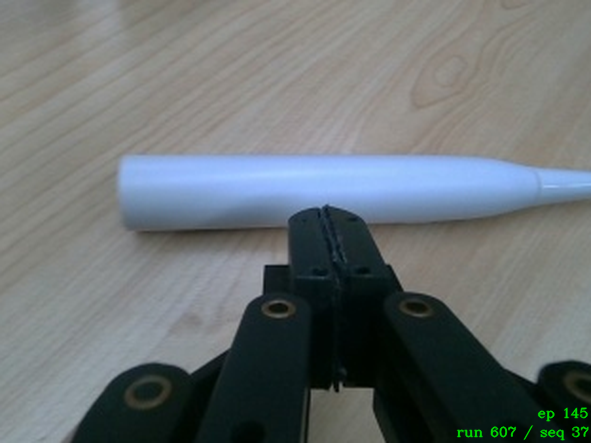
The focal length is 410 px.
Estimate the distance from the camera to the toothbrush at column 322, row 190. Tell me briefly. 5.6 in from the camera.
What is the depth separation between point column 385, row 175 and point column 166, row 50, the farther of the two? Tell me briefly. 1.2 in.
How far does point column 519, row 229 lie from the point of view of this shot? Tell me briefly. Looks like 6.6 in.
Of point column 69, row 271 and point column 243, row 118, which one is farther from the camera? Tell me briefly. I think point column 243, row 118.
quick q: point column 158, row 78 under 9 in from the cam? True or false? true
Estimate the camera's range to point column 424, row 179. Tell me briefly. It's roughly 5.9 in from the lens.
